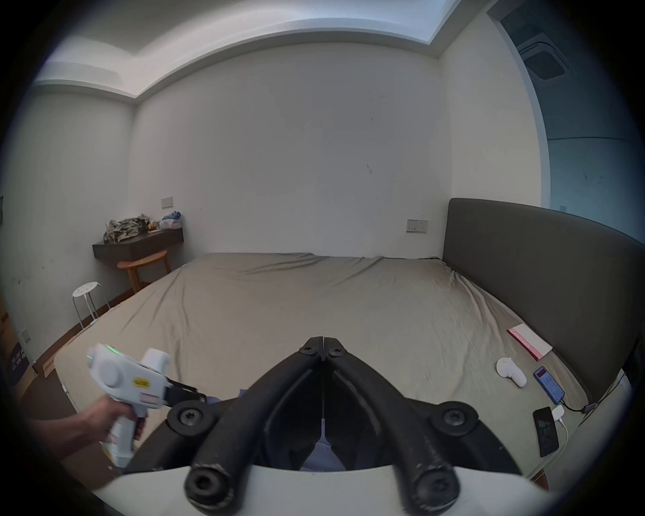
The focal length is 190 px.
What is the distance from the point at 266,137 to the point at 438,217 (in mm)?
1458

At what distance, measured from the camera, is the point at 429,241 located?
136.2 cm

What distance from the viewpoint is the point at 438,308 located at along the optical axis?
2.373 ft

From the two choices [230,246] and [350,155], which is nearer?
[350,155]

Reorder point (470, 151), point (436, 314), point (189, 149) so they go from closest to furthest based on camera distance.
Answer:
1. point (436, 314)
2. point (470, 151)
3. point (189, 149)

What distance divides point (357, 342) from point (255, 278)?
69.2 cm

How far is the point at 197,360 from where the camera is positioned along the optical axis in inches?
17.40

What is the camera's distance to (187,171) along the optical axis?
129.5 cm

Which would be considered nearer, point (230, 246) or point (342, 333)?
point (342, 333)

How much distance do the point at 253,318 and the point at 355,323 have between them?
381 mm

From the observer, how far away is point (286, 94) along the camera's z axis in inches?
42.87

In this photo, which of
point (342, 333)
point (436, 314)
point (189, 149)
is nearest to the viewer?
point (342, 333)

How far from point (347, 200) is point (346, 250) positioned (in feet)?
1.227

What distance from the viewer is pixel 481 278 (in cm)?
86.0

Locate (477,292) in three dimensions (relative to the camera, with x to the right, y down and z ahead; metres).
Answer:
(0.847, 0.187, 0.809)

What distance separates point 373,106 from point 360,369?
62.43 inches

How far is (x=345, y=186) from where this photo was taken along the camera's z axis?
128.7 centimetres

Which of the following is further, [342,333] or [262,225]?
[262,225]

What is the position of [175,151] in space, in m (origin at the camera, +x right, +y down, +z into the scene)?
(-1.361, -0.990, 1.233)

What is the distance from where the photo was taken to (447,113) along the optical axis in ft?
3.367

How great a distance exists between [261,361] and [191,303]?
1.666ft

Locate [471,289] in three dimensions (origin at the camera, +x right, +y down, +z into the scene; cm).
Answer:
(84.6, 17.4, 86.2)

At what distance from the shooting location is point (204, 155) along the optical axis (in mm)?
1252
